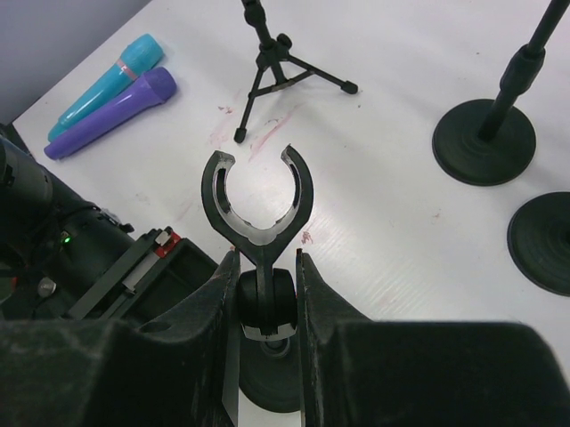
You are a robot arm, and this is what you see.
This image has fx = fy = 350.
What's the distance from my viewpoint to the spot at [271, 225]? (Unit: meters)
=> about 0.445 m
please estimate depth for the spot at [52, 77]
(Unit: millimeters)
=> about 660 mm
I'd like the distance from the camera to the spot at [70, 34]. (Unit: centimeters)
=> about 63.4 cm
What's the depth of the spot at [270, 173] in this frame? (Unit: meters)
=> about 0.470 m
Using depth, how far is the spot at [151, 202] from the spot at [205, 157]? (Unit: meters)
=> about 0.100 m
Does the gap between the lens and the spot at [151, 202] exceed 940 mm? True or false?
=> false
